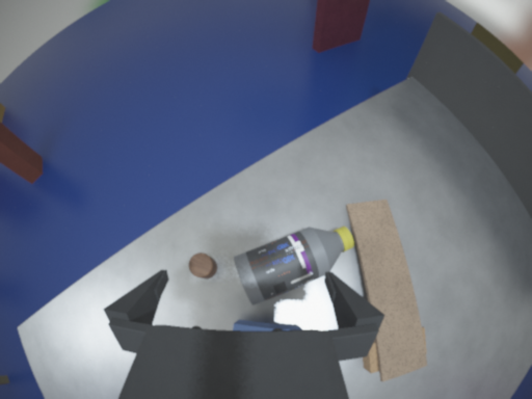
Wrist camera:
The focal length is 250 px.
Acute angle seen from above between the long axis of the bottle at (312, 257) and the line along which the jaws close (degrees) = 21
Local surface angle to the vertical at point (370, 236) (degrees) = 82
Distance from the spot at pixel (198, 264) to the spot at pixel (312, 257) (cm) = 13.6
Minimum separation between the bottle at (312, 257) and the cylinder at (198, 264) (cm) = 2.9
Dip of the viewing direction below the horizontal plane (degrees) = 68
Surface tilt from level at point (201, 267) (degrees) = 0
